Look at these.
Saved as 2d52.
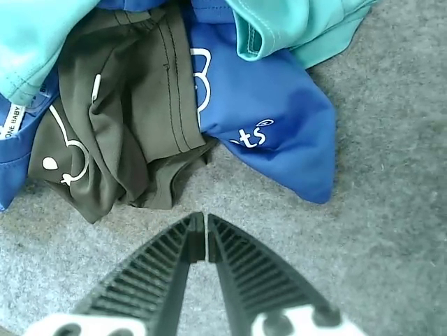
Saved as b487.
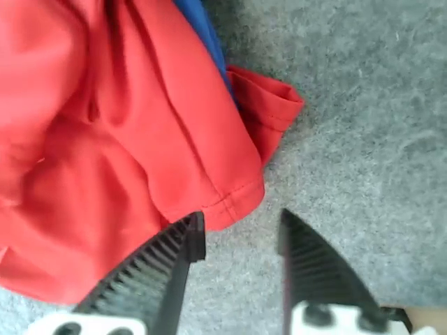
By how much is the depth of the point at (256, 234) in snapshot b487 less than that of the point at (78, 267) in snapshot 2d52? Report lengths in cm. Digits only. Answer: 7.3
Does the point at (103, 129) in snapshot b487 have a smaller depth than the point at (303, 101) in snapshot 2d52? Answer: Yep.
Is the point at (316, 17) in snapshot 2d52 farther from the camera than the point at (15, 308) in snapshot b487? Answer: Nope.
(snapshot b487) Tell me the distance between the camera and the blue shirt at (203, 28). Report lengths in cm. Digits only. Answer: 14.4
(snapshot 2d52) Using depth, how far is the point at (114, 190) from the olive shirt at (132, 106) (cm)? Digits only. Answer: 6.1
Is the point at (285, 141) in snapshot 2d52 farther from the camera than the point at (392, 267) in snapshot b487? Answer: Yep.
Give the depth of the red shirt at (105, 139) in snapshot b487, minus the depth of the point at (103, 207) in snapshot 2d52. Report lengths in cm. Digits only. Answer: -8.1
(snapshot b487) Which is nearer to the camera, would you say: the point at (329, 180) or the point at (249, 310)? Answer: point at (329, 180)
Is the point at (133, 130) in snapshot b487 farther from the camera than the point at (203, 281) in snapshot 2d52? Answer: Nope.
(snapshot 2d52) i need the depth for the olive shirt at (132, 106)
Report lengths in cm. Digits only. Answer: 21.7
